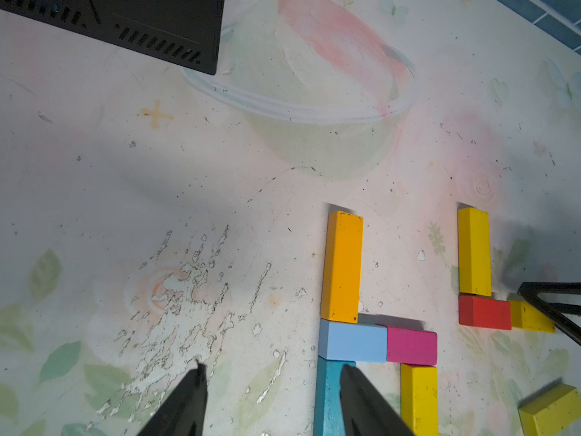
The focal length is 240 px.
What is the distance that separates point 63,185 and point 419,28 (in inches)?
16.36

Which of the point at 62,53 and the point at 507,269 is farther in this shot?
the point at 507,269

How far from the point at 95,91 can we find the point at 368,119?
249 mm

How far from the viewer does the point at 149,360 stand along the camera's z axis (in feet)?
0.534

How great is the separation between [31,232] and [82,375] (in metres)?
0.095

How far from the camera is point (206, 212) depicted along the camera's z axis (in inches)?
7.62

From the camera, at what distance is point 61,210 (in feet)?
0.519

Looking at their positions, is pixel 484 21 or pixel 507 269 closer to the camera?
pixel 507 269

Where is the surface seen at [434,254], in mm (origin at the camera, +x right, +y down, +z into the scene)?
(157, 38, 277)

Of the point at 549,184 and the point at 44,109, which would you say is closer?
the point at 44,109

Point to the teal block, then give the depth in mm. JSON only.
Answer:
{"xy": [329, 400], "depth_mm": 192}

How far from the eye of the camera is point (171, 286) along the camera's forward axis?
0.176m

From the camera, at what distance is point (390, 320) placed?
0.242 metres

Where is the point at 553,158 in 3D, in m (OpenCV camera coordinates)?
(0.393, -0.083, 0.397)

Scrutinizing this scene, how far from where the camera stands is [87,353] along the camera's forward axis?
15.1 cm

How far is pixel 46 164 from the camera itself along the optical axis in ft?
0.522

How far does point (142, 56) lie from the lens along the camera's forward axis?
0.195m

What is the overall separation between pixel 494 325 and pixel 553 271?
16.6cm
